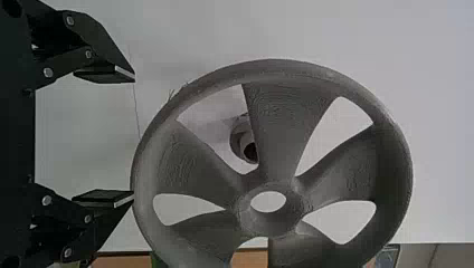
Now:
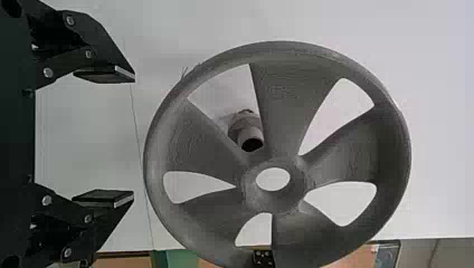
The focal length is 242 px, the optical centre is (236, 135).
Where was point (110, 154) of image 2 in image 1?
[110, 155]
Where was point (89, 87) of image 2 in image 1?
[90, 86]
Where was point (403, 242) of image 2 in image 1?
[402, 246]
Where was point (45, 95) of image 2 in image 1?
[44, 95]
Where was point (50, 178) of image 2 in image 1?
[50, 178]
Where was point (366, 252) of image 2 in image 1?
hidden
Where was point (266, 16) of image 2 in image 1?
[269, 19]
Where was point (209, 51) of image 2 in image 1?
[211, 54]
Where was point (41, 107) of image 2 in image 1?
[43, 107]
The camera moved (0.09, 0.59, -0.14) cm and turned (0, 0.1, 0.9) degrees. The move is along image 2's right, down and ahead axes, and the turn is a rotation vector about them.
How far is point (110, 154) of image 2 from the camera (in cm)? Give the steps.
Same point in image 1: (110, 155)
Lens distortion: small
With the camera's turn undone = (110, 155) rotated by (0, -0.1, -0.9) degrees = (110, 157)
Shift in y = 157 - 154 = 3 px, too small to triangulate
Depth ≈ 44.6 cm
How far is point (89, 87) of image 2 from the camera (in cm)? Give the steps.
Same point in image 1: (90, 86)
Lens distortion: small
With the camera's turn undone = (90, 86) rotated by (0, -0.1, -0.9) degrees = (89, 88)
Shift in y = 88 - 87 = 1 px, too small to triangulate
Depth ≈ 40.3 cm
